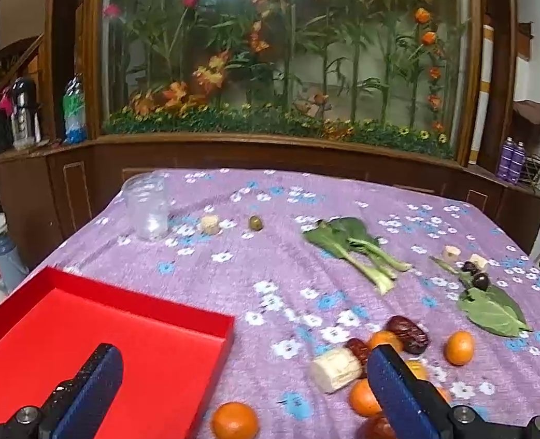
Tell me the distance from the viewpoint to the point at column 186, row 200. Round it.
2 feet
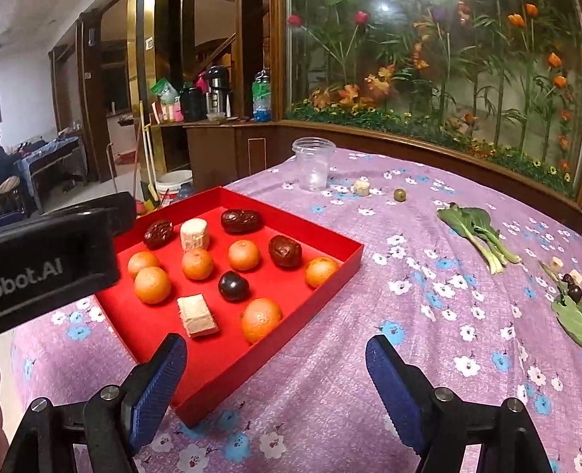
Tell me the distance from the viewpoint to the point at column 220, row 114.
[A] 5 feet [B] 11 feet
A
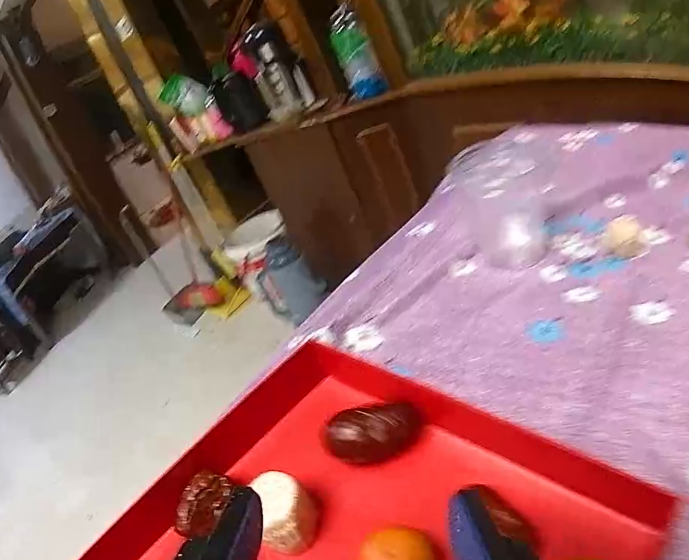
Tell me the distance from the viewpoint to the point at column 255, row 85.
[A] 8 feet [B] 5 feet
B
